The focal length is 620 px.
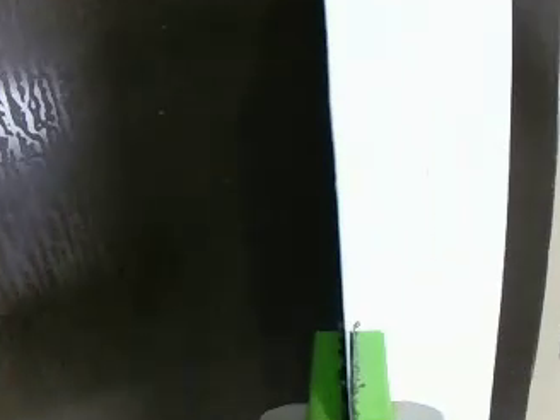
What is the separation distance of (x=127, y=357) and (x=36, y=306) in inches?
1.33

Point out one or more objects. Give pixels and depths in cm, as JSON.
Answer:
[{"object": "pinched sheet", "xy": [422, 101], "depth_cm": 21.5}, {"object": "tray floor", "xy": [29, 101], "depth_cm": 13.8}]

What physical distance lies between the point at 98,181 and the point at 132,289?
0.108 ft

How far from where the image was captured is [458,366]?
0.280 metres

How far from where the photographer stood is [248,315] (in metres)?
0.199

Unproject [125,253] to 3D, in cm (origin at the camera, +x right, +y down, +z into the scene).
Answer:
(-4.2, 1.2, 16.6)

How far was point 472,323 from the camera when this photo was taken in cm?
28.2

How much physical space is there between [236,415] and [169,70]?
11.8 cm

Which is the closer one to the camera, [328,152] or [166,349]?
[166,349]

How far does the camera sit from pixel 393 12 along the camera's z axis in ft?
0.647

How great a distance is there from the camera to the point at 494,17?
243mm

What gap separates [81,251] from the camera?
0.515 ft

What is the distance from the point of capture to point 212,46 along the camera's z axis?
6.67 inches

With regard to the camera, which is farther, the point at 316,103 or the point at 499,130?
the point at 499,130

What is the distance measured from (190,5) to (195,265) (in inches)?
2.94

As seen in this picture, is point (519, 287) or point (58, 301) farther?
point (519, 287)

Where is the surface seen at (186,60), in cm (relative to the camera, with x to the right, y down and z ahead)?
(-2.6, -4.1, 16.5)

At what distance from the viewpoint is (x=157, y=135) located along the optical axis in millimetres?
164
